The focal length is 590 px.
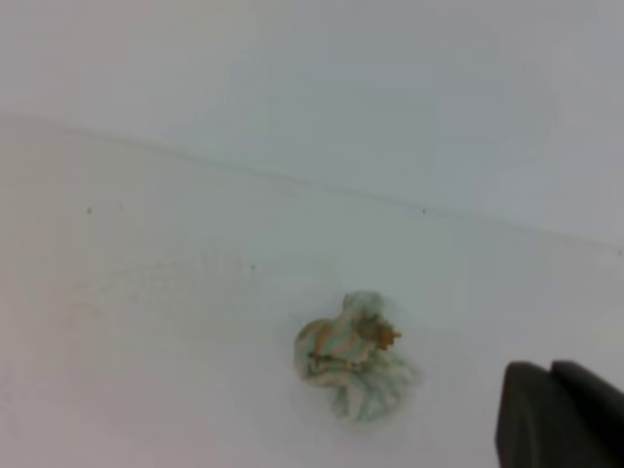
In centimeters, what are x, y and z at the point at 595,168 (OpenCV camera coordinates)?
(26.2, -7.4, 53.5)

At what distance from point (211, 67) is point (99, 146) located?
5.81 inches

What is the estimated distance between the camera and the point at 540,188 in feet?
1.845

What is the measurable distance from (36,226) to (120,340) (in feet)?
0.508

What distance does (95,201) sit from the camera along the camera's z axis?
1.817 feet

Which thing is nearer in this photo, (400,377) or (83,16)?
(400,377)

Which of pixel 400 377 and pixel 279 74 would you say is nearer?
pixel 400 377

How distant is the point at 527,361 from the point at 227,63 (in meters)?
0.377

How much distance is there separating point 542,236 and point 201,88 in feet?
1.196

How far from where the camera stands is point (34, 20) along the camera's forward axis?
0.595 meters

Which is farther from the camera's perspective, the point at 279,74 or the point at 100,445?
the point at 279,74

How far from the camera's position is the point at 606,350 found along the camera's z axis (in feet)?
1.523

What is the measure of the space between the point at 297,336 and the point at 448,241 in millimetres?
214

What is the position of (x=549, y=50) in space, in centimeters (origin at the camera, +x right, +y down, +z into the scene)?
(20.1, -16.3, 48.5)

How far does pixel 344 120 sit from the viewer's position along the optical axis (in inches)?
22.81

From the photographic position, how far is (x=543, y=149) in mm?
539

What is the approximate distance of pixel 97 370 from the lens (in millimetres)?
417

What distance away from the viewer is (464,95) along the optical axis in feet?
1.735

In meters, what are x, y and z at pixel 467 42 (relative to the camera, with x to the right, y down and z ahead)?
(0.139, -0.175, 0.500)

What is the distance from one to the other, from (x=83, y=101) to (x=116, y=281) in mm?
258

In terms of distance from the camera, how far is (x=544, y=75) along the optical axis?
1.636 ft
